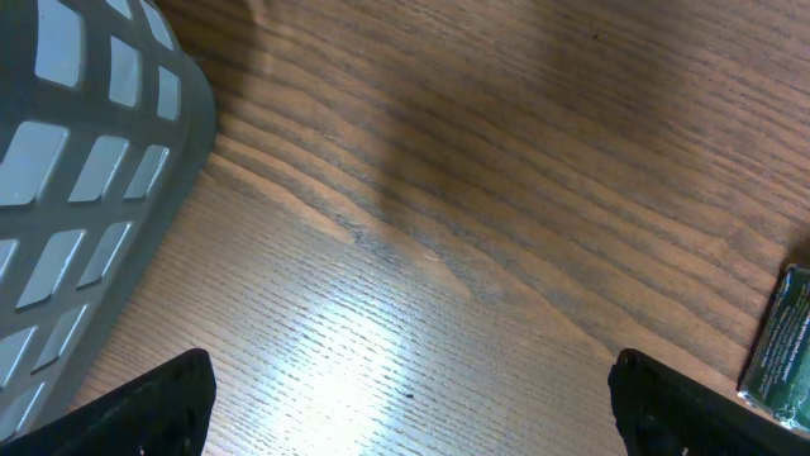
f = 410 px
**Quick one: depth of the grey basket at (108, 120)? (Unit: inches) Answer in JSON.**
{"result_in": 4.8}

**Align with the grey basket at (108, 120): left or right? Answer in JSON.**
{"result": "left"}

